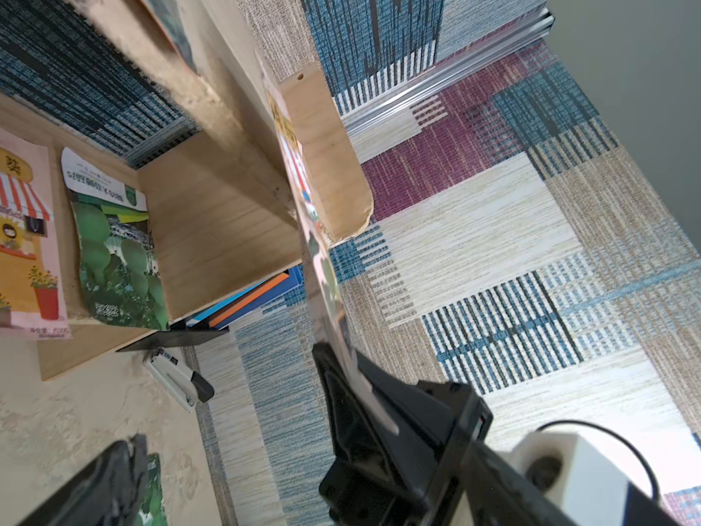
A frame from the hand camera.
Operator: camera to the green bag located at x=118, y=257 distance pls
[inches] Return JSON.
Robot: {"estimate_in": 12.3}
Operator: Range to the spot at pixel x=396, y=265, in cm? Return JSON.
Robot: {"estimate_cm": 70.2}
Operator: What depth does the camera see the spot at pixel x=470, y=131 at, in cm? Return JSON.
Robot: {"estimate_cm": 72.2}
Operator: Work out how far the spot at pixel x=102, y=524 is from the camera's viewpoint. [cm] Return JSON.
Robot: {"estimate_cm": 6.6}
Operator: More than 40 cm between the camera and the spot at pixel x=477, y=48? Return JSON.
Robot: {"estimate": true}
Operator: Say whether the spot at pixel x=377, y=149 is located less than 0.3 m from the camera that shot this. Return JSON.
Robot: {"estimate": false}
